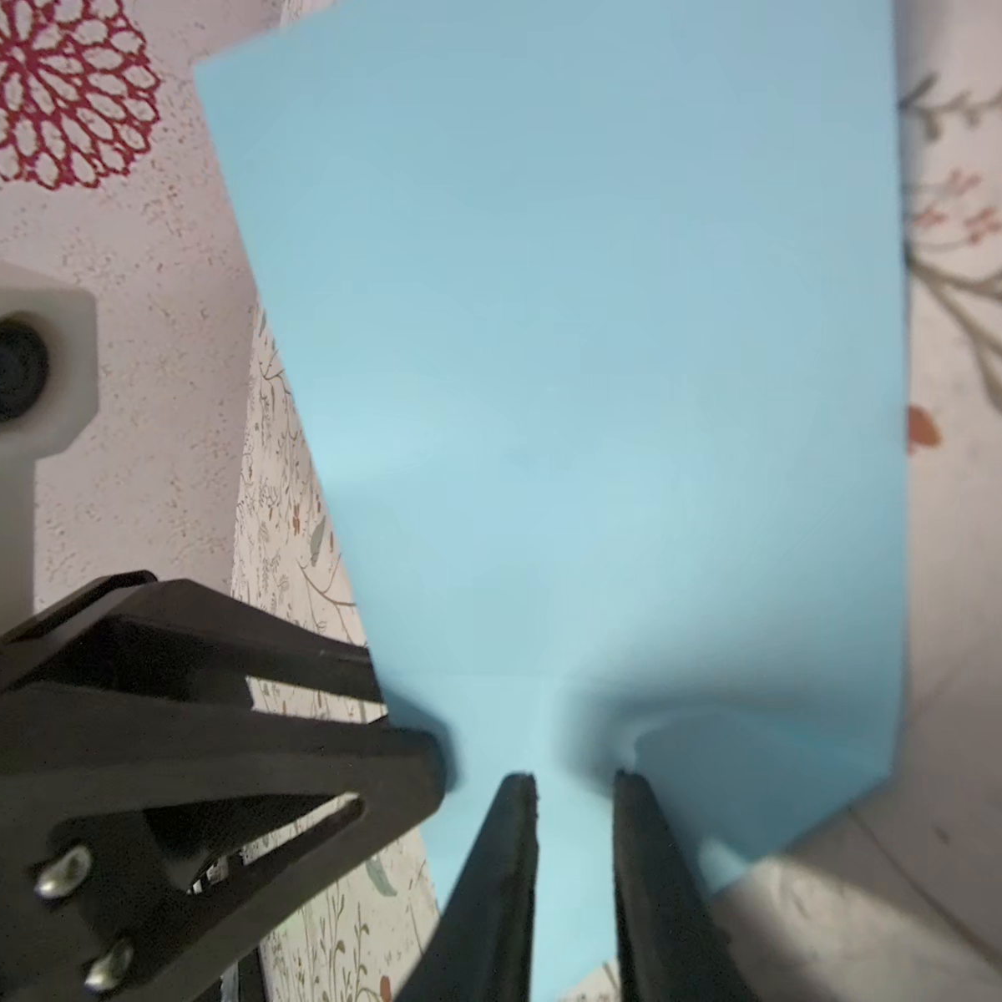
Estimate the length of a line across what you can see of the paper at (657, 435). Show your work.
Physical size ≈ 9.7 cm
Opposite edges: (339, 531), (905, 362)
Size in pixels = √((905 − 339)² + (531 − 362)²) = 591 px
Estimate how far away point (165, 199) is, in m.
0.49
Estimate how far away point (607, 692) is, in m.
0.10
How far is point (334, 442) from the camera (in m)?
0.10
